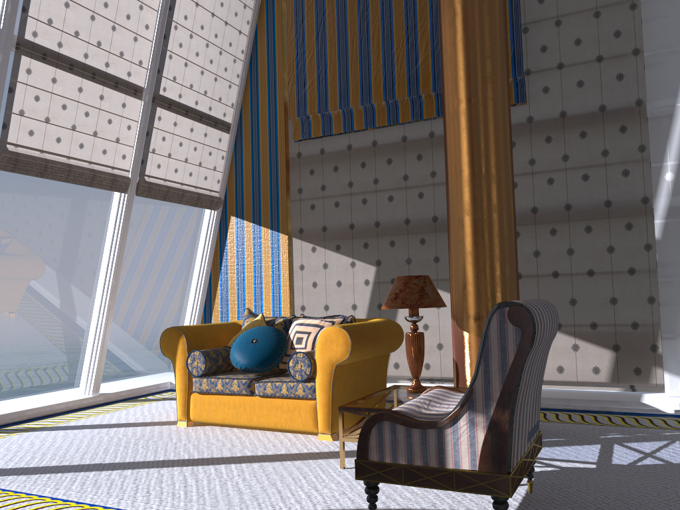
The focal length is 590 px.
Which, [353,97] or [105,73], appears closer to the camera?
[105,73]

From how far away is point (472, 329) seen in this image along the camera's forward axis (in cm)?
414

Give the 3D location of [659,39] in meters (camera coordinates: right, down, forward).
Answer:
(2.70, -1.96, 5.20)

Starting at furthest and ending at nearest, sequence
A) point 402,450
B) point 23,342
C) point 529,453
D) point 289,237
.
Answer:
point 23,342 > point 289,237 > point 529,453 > point 402,450

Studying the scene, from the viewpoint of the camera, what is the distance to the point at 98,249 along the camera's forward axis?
2825 cm

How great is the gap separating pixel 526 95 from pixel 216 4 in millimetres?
3563

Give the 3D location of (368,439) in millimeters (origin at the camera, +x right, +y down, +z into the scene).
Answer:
(67, 769, 2544)

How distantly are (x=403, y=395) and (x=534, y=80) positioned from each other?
591cm

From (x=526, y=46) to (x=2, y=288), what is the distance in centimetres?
2563

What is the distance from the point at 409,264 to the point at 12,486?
4079 millimetres

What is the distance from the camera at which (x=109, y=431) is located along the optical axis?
15.5 ft

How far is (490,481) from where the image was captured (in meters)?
2.30

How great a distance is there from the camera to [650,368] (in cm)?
526

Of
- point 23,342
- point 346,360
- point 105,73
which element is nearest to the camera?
point 346,360

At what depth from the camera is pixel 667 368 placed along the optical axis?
5.06 metres

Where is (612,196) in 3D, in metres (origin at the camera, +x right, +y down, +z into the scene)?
(2.41, -0.60, 5.45)

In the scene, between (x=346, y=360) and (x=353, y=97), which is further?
(x=353, y=97)

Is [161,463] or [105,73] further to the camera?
[105,73]

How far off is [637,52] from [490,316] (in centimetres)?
427

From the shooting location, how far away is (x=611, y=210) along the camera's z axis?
17.9ft

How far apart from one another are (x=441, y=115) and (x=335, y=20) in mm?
1711

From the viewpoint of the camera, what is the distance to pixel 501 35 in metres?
4.30

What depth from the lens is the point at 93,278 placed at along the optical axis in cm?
2803
